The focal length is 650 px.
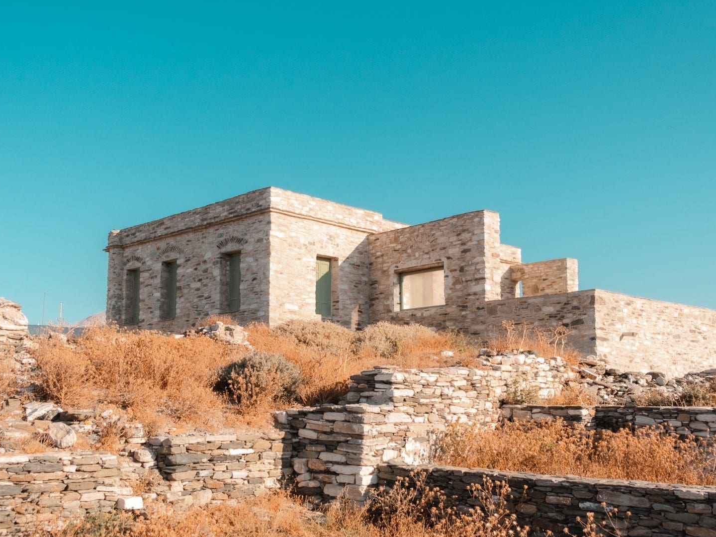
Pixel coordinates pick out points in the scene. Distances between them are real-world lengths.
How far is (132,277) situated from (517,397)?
51.8 feet

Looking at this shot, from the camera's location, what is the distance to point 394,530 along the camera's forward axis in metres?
7.55

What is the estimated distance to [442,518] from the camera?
7457mm

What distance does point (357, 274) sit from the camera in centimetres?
2032

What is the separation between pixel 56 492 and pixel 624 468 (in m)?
6.90

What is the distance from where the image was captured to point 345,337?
1651cm

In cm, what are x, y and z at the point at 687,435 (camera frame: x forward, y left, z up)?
(985, -499, -254)

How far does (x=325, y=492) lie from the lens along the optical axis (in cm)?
877

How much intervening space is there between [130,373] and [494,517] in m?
6.03

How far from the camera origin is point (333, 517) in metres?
7.97

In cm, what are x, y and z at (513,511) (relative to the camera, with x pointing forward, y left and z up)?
(735, -178, -278)

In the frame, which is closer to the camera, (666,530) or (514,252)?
(666,530)

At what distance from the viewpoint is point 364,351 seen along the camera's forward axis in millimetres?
14689

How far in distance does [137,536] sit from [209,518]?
105 cm

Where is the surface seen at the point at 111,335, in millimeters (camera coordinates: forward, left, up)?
(11489, 4445, -1216)

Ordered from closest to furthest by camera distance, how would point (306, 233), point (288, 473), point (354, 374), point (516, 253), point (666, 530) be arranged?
point (666, 530), point (288, 473), point (354, 374), point (306, 233), point (516, 253)

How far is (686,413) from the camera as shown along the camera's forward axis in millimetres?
10222

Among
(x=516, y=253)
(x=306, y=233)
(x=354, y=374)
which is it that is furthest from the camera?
(x=516, y=253)

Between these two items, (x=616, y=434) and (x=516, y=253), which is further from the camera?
(x=516, y=253)

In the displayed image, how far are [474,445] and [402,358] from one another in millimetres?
4349

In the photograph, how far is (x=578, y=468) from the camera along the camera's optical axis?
8.50 meters

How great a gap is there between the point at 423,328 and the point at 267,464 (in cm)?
910

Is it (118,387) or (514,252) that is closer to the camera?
(118,387)
